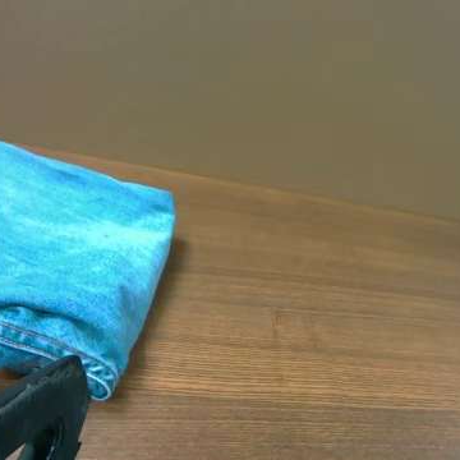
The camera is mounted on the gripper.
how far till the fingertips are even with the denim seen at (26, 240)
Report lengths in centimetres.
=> Roughly 20.5 centimetres.
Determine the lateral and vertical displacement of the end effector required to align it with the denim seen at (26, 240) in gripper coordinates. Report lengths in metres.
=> You'd move 0.201 metres to the left and 0.071 metres down.
